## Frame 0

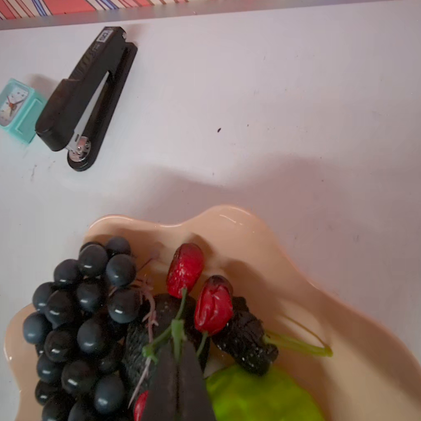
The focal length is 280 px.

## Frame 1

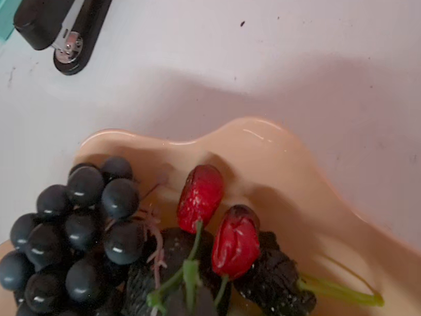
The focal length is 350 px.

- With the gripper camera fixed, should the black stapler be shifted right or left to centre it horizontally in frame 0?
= right
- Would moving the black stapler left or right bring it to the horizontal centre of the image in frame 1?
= right
